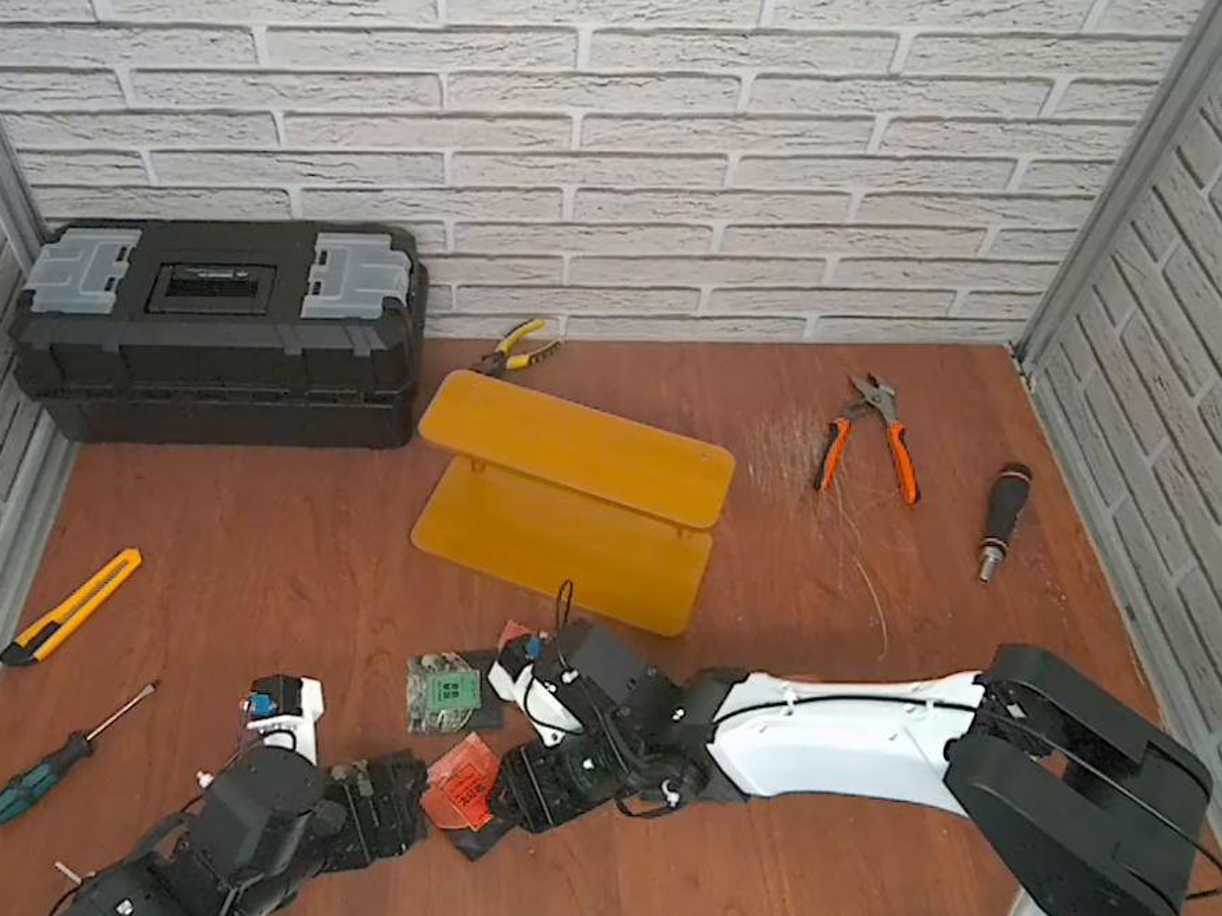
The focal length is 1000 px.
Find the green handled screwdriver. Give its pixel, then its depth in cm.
(21, 791), 85.8 cm
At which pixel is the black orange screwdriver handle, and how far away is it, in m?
(1010, 492), 1.078 m
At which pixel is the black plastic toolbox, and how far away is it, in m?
(165, 329), 1.007 m
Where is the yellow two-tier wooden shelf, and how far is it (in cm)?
(546, 494), 94.2 cm
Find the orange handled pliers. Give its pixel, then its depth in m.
(873, 397), 1.167 m
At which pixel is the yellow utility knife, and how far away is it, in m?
(35, 642), 0.961 m
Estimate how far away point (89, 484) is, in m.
1.11
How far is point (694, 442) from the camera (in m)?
0.95
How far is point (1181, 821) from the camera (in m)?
0.48
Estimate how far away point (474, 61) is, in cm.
98.7
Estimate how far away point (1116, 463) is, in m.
1.12
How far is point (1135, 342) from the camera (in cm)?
107.9
